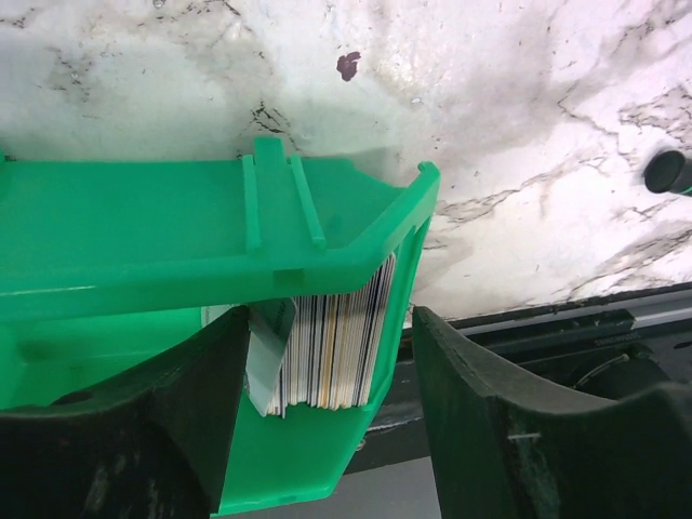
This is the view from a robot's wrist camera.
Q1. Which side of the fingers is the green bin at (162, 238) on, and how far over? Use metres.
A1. 0.040 m to the left

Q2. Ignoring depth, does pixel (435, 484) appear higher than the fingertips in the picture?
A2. no

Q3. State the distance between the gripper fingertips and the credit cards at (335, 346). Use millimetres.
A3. 16 mm

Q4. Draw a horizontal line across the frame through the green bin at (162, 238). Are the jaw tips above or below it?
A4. below

